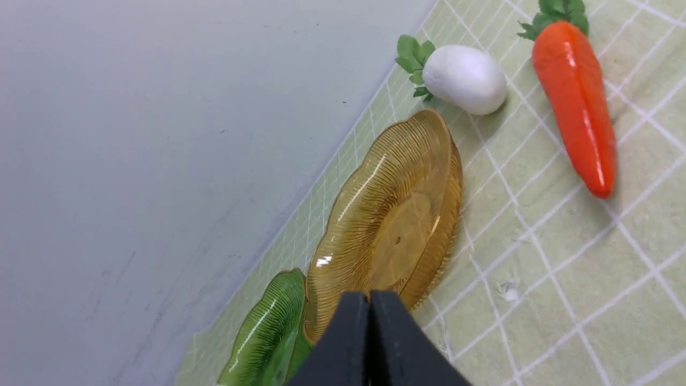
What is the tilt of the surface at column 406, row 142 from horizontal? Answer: 54°.
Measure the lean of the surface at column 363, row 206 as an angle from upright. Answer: 34°.
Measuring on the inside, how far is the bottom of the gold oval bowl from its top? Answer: 3.7 cm.
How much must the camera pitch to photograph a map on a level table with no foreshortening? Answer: 72°.
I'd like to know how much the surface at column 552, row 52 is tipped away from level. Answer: 11°.
